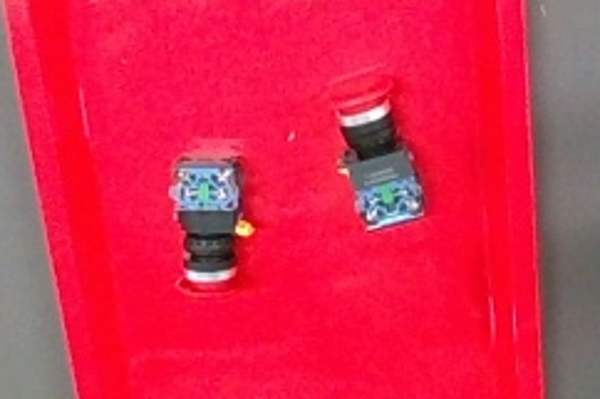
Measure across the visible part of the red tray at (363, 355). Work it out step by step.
True size ≈ 26.7 cm
Edges: (46, 223), (532, 176)
Size in pixels = √((532 - 46)² + (223 - 176)²) = 488 px
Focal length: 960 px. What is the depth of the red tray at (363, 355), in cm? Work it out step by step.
Distance from the camera = focal length × true size / size in pixels = 960 × 26.7 / 488 = 52.5 cm
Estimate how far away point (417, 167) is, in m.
0.54
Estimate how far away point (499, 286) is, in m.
0.55
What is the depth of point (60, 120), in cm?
51.4
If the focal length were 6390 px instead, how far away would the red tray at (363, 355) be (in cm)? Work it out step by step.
Distance from the camera = focal length × true size / size in pixels = 6390 × 26.7 / 488 = 349.6 cm
